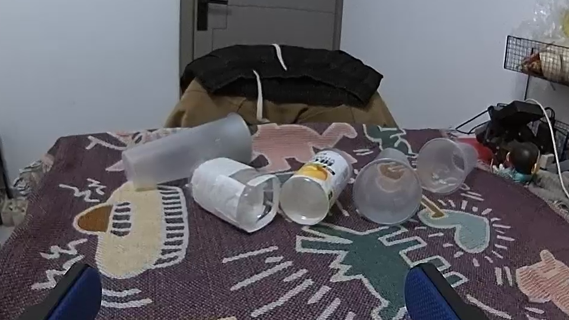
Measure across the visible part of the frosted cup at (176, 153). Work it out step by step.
Real size ≈ 19.3 cm
Opposite edges: (124, 167), (251, 135)
Size in pixels = √((251 − 124)² + (167 − 135)²) = 131 px
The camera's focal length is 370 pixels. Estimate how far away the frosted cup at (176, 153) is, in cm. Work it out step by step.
Depth = focal length × real size / size in pixels = 370 × 19.3 / 131 = 54.5 cm
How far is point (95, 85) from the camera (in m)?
1.699
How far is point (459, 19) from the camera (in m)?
1.094
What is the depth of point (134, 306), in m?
0.294
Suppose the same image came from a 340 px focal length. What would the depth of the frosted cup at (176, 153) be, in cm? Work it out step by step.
Depth = focal length × real size / size in pixels = 340 × 19.3 / 131 = 50.1 cm
